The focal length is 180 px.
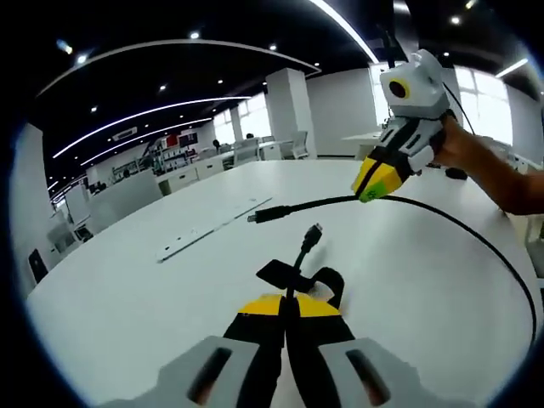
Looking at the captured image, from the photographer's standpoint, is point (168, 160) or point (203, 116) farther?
point (203, 116)

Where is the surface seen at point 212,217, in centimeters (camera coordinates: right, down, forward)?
(-16.5, 1.7, 38.6)

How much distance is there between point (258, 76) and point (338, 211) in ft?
17.130

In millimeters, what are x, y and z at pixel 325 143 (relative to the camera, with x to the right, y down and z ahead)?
(1226, -2021, 5107)

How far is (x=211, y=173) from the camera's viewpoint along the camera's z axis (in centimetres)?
219.5

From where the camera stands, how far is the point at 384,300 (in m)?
0.135

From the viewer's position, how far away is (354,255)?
0.203 m

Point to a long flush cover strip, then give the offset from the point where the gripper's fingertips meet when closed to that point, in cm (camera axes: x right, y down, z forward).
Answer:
(212, 229), offset (-14.0, -1.3, 20.8)

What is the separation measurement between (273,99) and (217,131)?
2704 mm

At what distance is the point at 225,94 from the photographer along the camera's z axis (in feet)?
15.448

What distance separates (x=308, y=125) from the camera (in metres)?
4.137

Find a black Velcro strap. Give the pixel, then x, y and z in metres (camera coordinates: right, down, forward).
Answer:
[276, 274], at (-0.009, 0.075, 0.200)

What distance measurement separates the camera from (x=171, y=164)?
493.1 cm

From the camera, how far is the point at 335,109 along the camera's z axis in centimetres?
441.5

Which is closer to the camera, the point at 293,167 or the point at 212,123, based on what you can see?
the point at 293,167

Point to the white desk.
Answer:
(127,289)

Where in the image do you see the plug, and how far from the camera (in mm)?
[313,231], 197 mm

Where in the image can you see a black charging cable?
(480,237)

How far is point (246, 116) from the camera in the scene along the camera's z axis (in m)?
5.735

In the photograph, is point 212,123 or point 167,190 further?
point 212,123

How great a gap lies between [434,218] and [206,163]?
7.938ft

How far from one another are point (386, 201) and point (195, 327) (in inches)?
14.48
